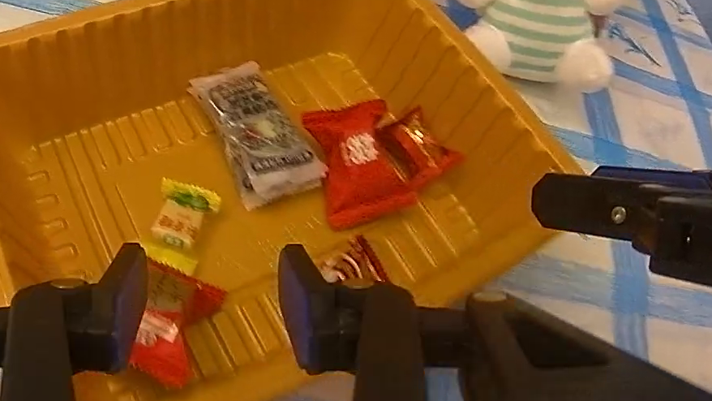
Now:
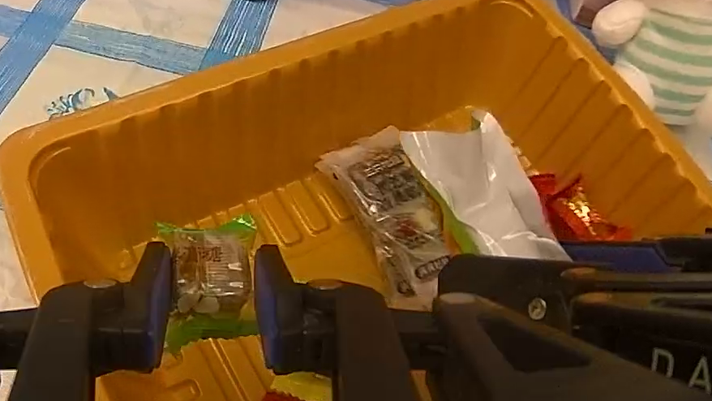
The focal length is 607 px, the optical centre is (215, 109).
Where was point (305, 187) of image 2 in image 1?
[179, 107]
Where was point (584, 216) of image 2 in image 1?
[418, 139]
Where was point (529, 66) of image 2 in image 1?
[378, 18]
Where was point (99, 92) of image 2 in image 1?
hidden
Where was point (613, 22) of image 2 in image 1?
out of view
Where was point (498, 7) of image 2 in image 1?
out of view
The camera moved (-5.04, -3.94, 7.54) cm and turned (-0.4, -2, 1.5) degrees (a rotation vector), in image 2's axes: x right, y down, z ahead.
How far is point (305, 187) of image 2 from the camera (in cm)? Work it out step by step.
In image 1: (179, 107)
Lens distortion: small
Corrected for the turn = (179, 107) rotated by (0.4, 2, -1.5) degrees = (200, 103)
Parallax in x = 200 - 305 = -105 px
Pixels from centre = 200 - 215 = -15 px
Depth = (focal length * move right - pixels from centre * move ahead) / parallax = (607 * (-5.04) - (-15) * 7.54) / (-105) = (-3059.28 - (-113.1)) / (-105) = -2946.18 / (-105) = 28.1 cm
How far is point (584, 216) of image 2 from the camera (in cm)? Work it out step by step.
In image 1: (418, 139)
Lens distortion: too large to triangulate
Depth by eye ~ 24.7 cm
